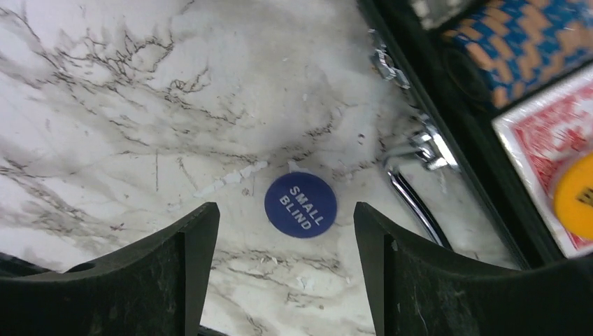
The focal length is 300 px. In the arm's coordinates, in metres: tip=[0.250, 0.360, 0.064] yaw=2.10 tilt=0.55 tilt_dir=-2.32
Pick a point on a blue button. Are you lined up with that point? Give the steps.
Blue button: at (299, 202)
Where the gripper would land: (302, 176)
Error right in the picture ≈ -0.003 m
Error up in the picture ≈ -0.018 m
Picture right, in the arm's axes = (cos(yaw), sin(yaw)) = (cos(2.10), sin(2.10)) = (-0.505, 0.863)
Picture up, in the arm's axes = (-sin(yaw), cos(yaw)) = (-0.863, -0.505)
Move = error right · picture right + error up · picture up = -0.003 · (-0.505, 0.863) + (-0.018) · (-0.863, -0.505) = (0.017, 0.007) m
Target = tip + move = (0.250, 0.360) + (0.017, 0.007) = (0.267, 0.367) m
Distance to move = √(0.017² + 0.007²) = 0.018 m
Lined up (within 0.02 m)? 0.018 < 0.02, so yes
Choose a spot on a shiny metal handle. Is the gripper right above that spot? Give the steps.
Shiny metal handle: at (404, 154)
Where the gripper would land: (302, 176)
Error right in the picture ≈ 0.059 m
Error up in the picture ≈ 0.016 m
Picture right, in the arm's axes = (cos(yaw), sin(yaw)) = (cos(2.10), sin(2.10)) = (-0.505, 0.863)
Picture up, in the arm's axes = (-sin(yaw), cos(yaw)) = (-0.863, -0.505)
Move = error right · picture right + error up · picture up = 0.059 · (-0.505, 0.863) + 0.016 · (-0.863, -0.505) = (-0.044, 0.043) m
Target = tip + move = (0.250, 0.360) + (-0.044, 0.043) = (0.206, 0.403) m
Distance to move = √((-0.044)² + 0.043²) = 0.062 m
Lined up (within 0.02 m)? 0.062 ≥ 0.02, so no
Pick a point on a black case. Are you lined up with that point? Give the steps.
Black case: at (463, 122)
Where the gripper would land: (302, 176)
Error right in the picture ≈ 0.075 m
Error up in the picture ≈ 0.043 m
Picture right, in the arm's axes = (cos(yaw), sin(yaw)) = (cos(2.10), sin(2.10)) = (-0.505, 0.863)
Picture up, in the arm's axes = (-sin(yaw), cos(yaw)) = (-0.863, -0.505)
Move = error right · picture right + error up · picture up = 0.075 · (-0.505, 0.863) + 0.043 · (-0.863, -0.505) = (-0.075, 0.043) m
Target = tip + move = (0.250, 0.360) + (-0.075, 0.043) = (0.175, 0.403) m
Distance to move = √((-0.075)² + 0.043²) = 0.086 m
Lined up (within 0.02 m)? 0.086 ≥ 0.02, so no
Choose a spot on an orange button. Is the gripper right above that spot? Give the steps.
Orange button: at (573, 194)
Where the gripper would land: (302, 176)
Error right in the picture ≈ 0.129 m
Error up in the picture ≈ 0.011 m (as if seen from straight overhead; perspective puts the point's pixel below the landing spot)
Picture right, in the arm's axes = (cos(yaw), sin(yaw)) = (cos(2.10), sin(2.10)) = (-0.505, 0.863)
Picture up, in the arm's axes = (-sin(yaw), cos(yaw)) = (-0.863, -0.505)
Move = error right · picture right + error up · picture up = 0.129 · (-0.505, 0.863) + 0.011 · (-0.863, -0.505) = (-0.075, 0.106) m
Target = tip + move = (0.250, 0.360) + (-0.075, 0.106) = (0.175, 0.466) m
Distance to move = √((-0.075)² + 0.106²) = 0.130 m
Lined up (within 0.02 m)? 0.130 ≥ 0.02, so no
